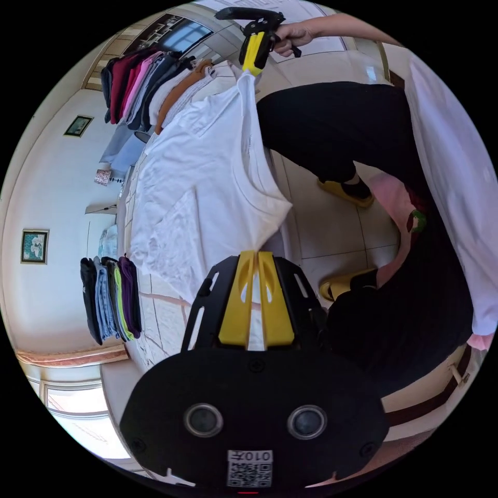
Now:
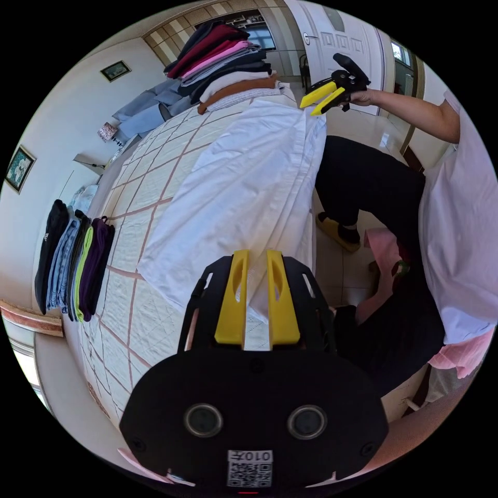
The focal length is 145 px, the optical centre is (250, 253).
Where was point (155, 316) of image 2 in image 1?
[168, 323]
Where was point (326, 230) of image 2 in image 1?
[332, 190]
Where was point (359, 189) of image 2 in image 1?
[324, 140]
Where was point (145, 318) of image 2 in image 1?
[164, 326]
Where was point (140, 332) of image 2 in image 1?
[165, 336]
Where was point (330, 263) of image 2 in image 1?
[346, 225]
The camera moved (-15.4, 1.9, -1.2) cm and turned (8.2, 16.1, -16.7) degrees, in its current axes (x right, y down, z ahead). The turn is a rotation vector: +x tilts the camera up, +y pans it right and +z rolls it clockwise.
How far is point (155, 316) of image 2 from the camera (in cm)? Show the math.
Same point in image 1: (168, 323)
Lens distortion: too large to triangulate
Depth by eye ≈ 22.7 cm
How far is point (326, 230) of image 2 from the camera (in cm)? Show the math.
Same point in image 1: (332, 190)
Lens distortion: too large to triangulate
Depth by eye ≈ 73.2 cm
